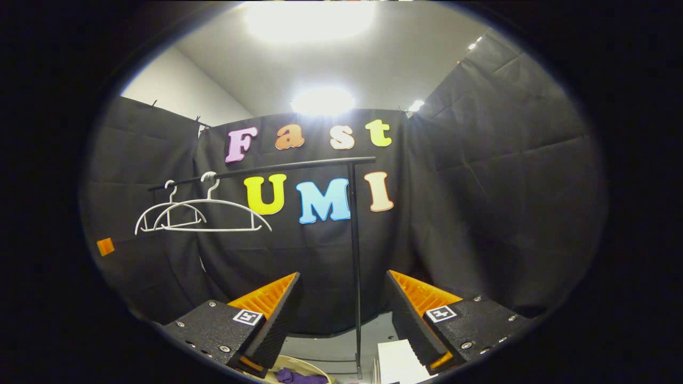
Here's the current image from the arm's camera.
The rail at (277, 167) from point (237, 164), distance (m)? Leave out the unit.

1.004

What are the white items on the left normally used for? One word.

Hanging

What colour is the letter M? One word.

Blue

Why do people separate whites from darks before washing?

To stop dye transferring

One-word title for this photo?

Gripper

